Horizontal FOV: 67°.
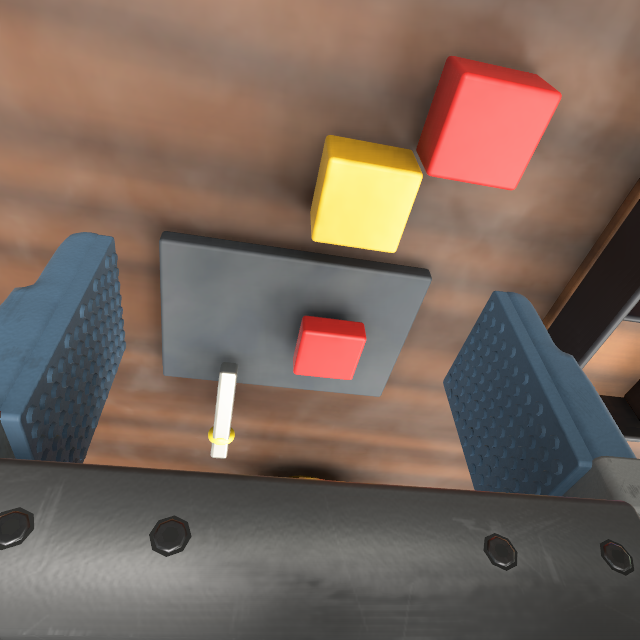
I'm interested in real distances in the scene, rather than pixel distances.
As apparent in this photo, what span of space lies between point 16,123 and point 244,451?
10.20 inches

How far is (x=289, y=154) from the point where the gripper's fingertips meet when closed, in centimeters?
11.1

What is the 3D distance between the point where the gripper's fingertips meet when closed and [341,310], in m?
0.13

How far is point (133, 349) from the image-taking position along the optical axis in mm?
292

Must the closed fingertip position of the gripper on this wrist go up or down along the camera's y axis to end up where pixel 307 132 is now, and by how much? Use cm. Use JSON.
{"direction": "up", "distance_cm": 8.1}

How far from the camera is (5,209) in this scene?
0.744 ft

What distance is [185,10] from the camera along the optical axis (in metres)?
0.18

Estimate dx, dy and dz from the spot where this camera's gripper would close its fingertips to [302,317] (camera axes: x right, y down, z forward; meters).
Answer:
(-0.005, -0.001, 0.135)

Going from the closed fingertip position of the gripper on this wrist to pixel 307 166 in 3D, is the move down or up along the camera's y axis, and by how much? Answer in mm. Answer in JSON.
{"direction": "up", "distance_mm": 70}

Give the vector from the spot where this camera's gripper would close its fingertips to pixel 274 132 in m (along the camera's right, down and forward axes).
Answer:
(-0.015, -0.081, 0.076)

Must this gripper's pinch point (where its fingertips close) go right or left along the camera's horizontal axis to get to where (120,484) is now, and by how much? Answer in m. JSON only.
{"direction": "left", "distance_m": 0.021}

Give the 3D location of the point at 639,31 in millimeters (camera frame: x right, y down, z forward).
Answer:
(124, -112, 186)

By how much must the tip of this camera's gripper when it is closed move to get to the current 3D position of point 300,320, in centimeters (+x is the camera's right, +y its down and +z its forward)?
(-0.6, 0.0, 13.6)

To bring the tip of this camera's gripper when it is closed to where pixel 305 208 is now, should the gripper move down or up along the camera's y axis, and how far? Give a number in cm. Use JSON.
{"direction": "up", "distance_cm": 5.4}

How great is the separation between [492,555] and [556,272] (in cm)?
23.5

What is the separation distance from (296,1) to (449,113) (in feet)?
0.23

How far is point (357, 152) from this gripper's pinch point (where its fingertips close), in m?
0.10

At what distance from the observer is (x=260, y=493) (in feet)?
0.21

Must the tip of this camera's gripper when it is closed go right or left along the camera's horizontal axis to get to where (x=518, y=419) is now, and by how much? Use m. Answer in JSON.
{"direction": "right", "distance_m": 0.050}

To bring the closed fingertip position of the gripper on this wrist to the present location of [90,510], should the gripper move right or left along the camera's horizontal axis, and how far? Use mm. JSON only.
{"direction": "left", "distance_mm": 23}
